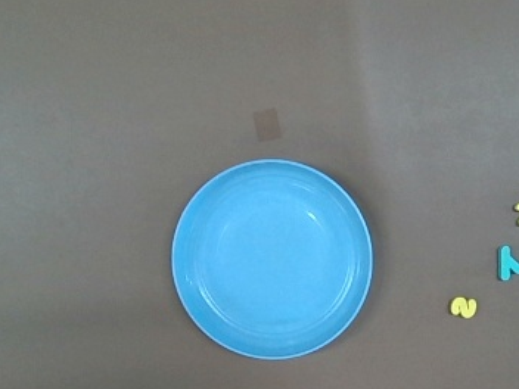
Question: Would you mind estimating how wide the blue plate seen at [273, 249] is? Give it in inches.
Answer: 7.8 inches

